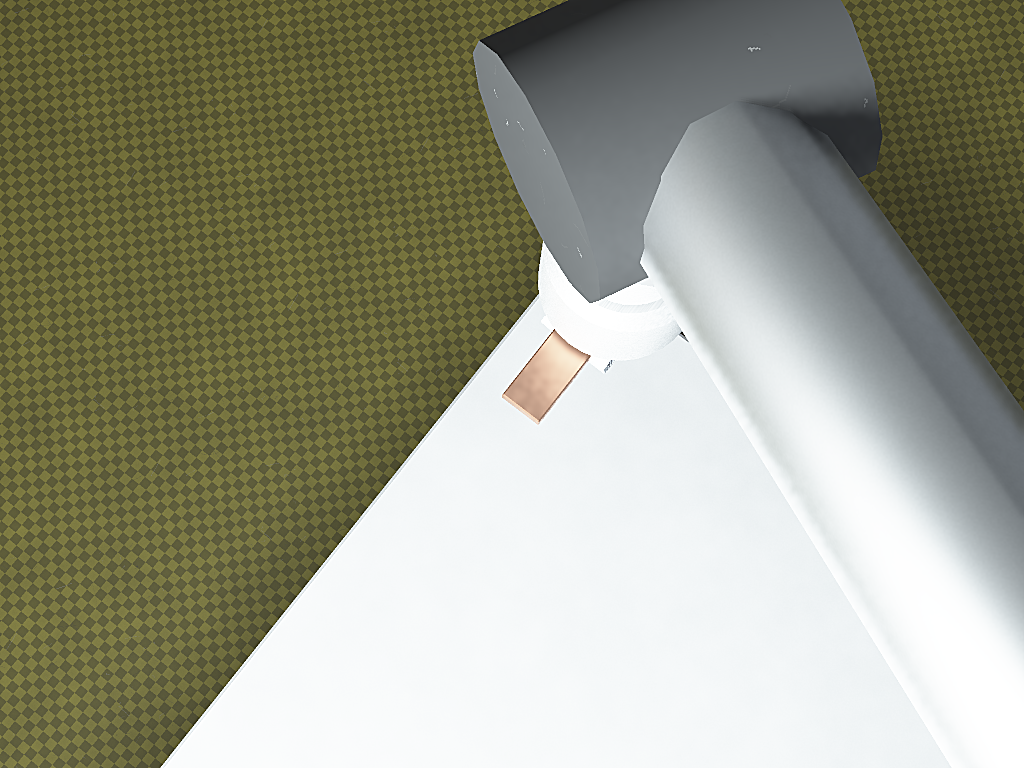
**Question:** Is the camera more than 300cm away from pixel 981,325?
1) No 2) Yes
**Answer:** 1

**Question:** If I'm looking through this camera, how far away is pixel 307,673?
1) 100.4cm 2) 41.2cm 3) 64.3cm 4) 26.4cm
**Answer:** 1

**Question:** Report the depth value at pixel 747,725.
1) 100.1cm 2) 197.1cm 3) 50.8cm 4) 25.8cm
**Answer:** 1

**Question:** Please identify which of pixel 3,724 and pixel 775,661 is nearest the camera.
1) pixel 775,661 2) pixel 3,724
**Answer:** 1

**Question:** Pixel 619,518 or pixel 243,10: which one is nearer the camera?
1) pixel 619,518 2) pixel 243,10
**Answer:** 1

